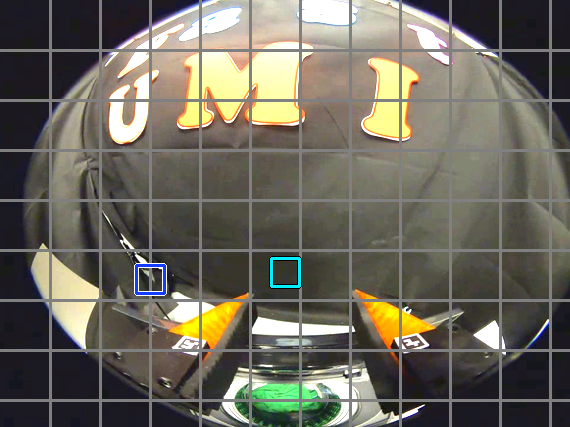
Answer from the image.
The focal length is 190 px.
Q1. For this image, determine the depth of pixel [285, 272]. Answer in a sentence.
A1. It's about 0.746 meters away.

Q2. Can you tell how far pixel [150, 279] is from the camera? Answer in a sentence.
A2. The camera is 0.814 meters from pixel [150, 279].

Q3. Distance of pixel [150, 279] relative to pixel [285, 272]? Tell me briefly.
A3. 0.798 meters

